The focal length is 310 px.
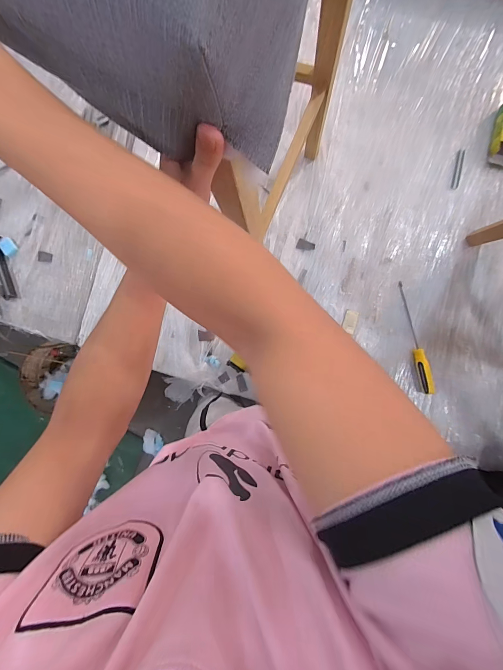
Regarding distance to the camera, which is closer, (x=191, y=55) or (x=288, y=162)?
(x=191, y=55)

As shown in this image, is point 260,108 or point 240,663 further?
point 260,108

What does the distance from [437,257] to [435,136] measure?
0.318m

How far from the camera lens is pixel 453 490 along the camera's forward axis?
0.494 feet

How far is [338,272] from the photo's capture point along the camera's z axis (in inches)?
31.74

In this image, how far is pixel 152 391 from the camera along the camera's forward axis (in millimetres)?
1463

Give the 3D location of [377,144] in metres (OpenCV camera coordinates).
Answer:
(0.334, -0.500, 0.807)

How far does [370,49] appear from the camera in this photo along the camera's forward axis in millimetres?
815

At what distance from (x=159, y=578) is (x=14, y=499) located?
0.154 meters

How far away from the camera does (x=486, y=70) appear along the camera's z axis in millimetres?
791

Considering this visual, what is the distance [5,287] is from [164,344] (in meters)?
0.479

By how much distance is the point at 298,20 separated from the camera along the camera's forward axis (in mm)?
222

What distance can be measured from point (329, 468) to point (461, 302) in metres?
0.799

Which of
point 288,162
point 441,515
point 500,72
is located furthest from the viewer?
point 500,72

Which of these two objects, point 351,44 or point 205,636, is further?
point 351,44

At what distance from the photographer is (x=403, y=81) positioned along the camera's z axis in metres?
0.807

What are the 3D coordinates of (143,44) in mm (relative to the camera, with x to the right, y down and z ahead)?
(-60, -162, 171)

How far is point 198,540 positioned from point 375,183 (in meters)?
0.878

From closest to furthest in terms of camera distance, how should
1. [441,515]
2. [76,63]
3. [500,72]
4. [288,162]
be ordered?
[441,515], [76,63], [288,162], [500,72]

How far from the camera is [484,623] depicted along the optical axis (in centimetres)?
11.0

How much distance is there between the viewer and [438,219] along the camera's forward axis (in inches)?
31.03

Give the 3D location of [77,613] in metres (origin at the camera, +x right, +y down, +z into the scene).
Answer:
(-0.099, 0.158, 0.178)

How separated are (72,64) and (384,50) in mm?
959
